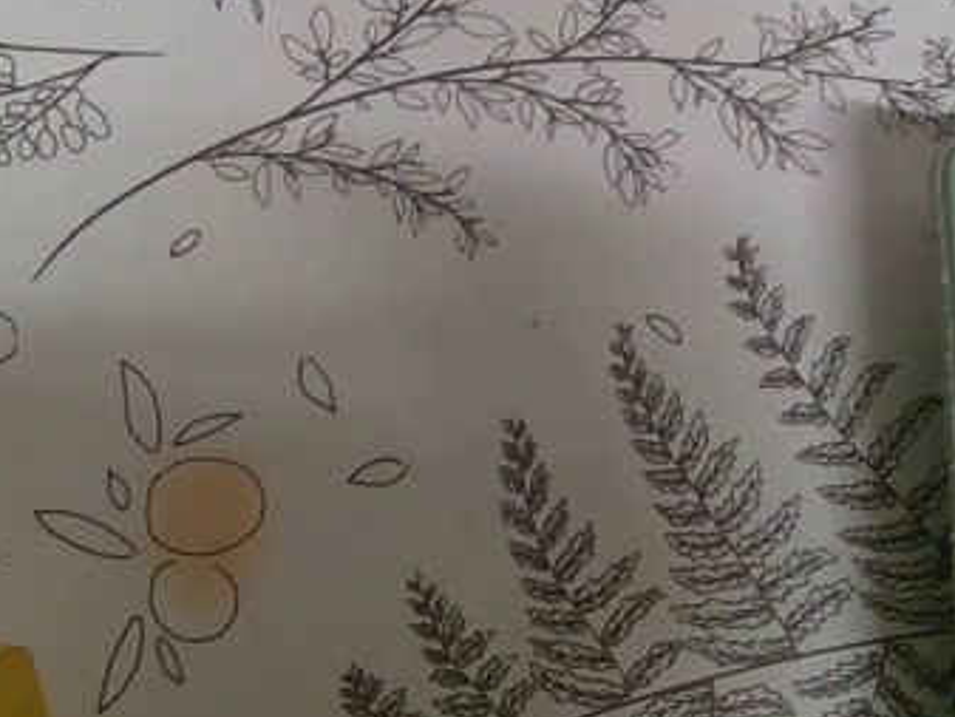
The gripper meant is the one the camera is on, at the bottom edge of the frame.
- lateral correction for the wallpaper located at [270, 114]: left
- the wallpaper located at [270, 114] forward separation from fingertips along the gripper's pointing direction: 58 millimeters
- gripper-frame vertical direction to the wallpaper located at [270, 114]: up
